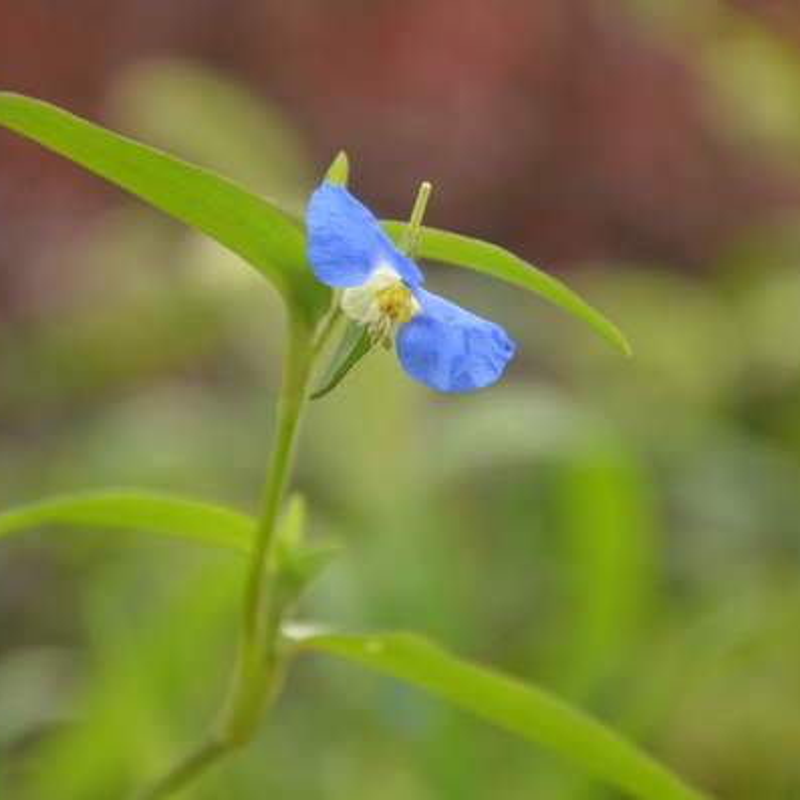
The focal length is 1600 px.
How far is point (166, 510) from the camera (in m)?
0.169
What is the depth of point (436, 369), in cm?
14.6
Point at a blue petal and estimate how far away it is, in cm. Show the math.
Position in the image: (349, 240)
Opposite edges: (309, 202), (420, 283)
Size in pixels = √((420 - 309)² + (283 - 202)²) = 137 px
True size ≈ 1.2 cm
Depth = focal length × true size / size in pixels = 1600 × 1.2 / 137 = 14.0 cm
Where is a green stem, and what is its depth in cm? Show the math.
Position in the image: (258, 593)
Opposite edges: (170, 794), (311, 327)
Size in pixels = √((311 - 170)² + (794 - 327)²) = 488 px
True size ≈ 5.0 cm
Depth = focal length × true size / size in pixels = 1600 × 5.0 / 488 = 16.4 cm
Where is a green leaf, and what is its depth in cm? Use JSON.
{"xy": [146, 182], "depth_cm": 14.8}
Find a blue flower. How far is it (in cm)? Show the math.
Position in the image: (400, 299)
Opposite edges: (309, 208), (486, 385)
Size in pixels = √((486 - 309)² + (385 - 208)²) = 250 px
True size ≈ 2.3 cm
Depth = focal length × true size / size in pixels = 1600 × 2.3 / 250 = 14.7 cm
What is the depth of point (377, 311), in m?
0.147
